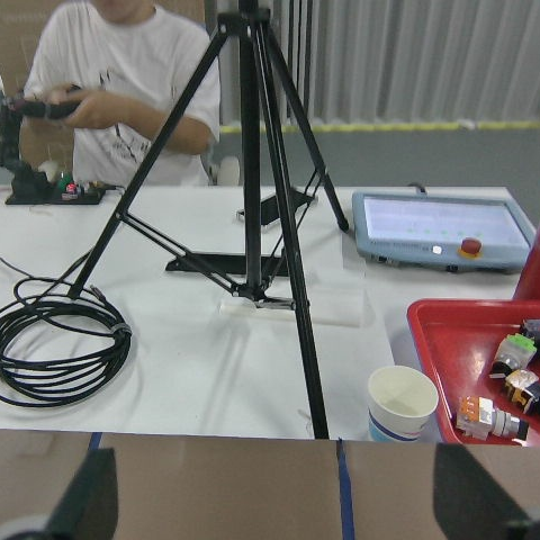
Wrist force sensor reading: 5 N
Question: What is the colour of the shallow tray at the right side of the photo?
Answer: The shallow tray is red.

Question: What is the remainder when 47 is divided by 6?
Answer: The remainder is five

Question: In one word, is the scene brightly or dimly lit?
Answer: Brightly

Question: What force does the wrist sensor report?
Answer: The wrist sensor reports a force of 5 N.

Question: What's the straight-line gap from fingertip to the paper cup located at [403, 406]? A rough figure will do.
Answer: 42 centimeters

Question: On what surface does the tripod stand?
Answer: A white tabletop

